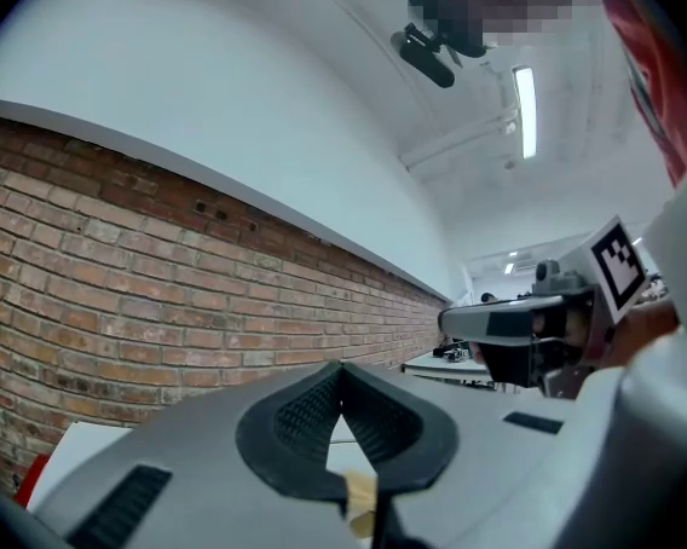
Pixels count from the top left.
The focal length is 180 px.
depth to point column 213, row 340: 0.48 metres
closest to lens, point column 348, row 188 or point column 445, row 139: point column 348, row 188
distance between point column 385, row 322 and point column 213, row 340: 1.06 metres
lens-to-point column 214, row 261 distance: 0.53 metres
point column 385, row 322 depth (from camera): 1.26 metres
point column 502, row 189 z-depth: 2.49 metres
